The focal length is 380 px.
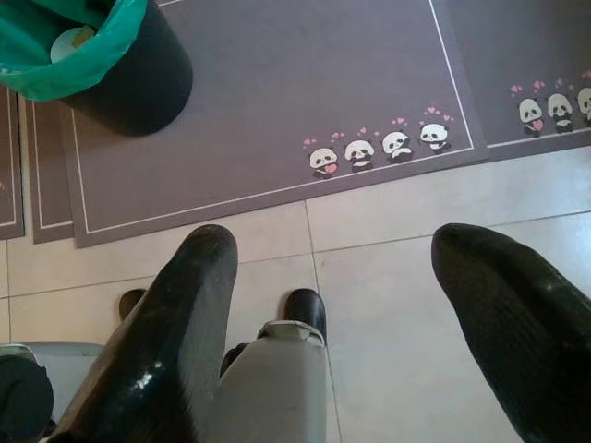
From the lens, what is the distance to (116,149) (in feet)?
2.32

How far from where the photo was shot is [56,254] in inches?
27.47

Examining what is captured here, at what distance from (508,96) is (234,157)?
19.36 inches

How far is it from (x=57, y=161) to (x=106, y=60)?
1.149 feet

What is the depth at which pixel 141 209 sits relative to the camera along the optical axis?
0.69 metres

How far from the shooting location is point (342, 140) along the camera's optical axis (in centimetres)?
66.4

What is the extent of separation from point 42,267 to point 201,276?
2.559 ft

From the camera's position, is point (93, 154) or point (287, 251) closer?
point (287, 251)

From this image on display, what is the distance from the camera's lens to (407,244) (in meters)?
0.64

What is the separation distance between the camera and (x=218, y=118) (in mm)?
693

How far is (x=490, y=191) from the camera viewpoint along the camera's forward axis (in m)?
0.63

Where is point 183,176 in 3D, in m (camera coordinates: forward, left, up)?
(0.687, 0.207, 0.075)

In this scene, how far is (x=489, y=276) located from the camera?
7.5cm

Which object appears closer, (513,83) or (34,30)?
(34,30)

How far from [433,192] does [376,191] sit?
0.10 metres

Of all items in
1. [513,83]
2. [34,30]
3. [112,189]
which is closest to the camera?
[34,30]

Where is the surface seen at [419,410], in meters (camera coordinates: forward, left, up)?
(0.604, -0.201, -0.314)

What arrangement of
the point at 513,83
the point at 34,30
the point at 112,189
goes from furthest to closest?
the point at 112,189, the point at 513,83, the point at 34,30

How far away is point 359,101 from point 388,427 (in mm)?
556

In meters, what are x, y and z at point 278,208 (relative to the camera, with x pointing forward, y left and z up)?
(0.665, 0.031, 0.016)

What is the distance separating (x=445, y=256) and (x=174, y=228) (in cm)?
64.0

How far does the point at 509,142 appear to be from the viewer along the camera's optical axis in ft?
2.08
